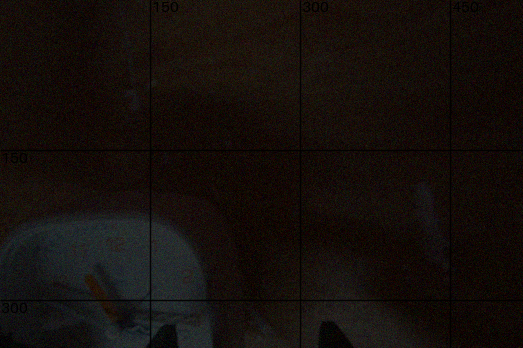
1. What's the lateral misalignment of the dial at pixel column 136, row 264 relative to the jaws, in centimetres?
That's 4.8 cm to the left.
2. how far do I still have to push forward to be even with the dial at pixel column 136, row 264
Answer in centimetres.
That'd be 2.7 cm.
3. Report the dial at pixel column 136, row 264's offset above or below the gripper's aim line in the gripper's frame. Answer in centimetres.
Approximately 0.7 cm up.
